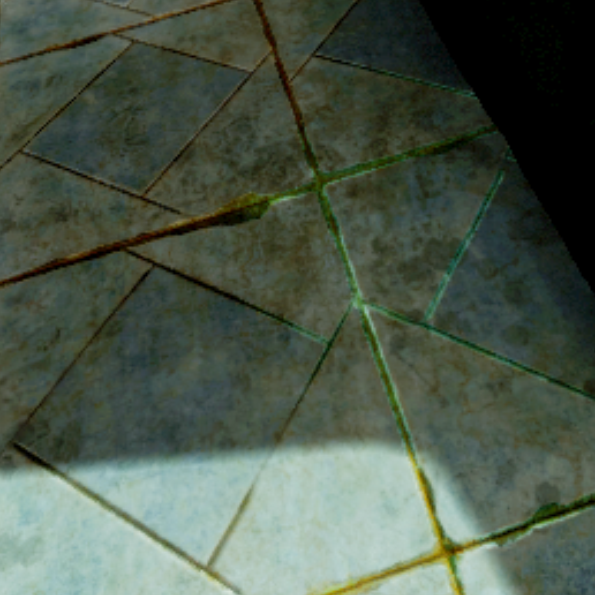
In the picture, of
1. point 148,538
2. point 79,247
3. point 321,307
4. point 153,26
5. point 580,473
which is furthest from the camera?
point 153,26

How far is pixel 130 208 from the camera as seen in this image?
2645 millimetres

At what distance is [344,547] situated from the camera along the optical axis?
6.45 feet

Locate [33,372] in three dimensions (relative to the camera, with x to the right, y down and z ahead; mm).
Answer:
(-792, 194, 2387)

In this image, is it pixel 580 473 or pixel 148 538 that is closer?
pixel 580 473

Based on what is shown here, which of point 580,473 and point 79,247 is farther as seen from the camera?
point 79,247

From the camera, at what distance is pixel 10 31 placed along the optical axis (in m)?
3.33

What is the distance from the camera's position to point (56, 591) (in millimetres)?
2062

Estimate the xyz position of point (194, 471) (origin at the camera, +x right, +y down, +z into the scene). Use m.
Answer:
(-0.27, 0.43, 2.14)

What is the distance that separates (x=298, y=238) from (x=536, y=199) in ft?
2.57

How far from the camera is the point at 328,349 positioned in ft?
7.31

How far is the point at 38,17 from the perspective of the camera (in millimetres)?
3355

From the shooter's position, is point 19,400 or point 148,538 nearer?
point 148,538

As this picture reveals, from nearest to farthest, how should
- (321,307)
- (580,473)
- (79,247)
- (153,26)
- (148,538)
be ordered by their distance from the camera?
(580,473), (148,538), (321,307), (79,247), (153,26)

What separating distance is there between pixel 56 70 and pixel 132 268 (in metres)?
1.18

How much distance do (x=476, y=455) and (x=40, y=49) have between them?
8.28ft

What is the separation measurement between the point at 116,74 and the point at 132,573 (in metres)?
1.91

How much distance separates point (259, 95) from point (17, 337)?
1.21 metres

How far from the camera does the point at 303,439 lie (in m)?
2.12

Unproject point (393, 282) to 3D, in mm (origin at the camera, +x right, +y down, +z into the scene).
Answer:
(296, -64, 2295)

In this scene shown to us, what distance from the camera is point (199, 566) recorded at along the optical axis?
2018 mm

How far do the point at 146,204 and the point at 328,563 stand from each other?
4.36 ft

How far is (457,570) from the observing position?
6.20 ft
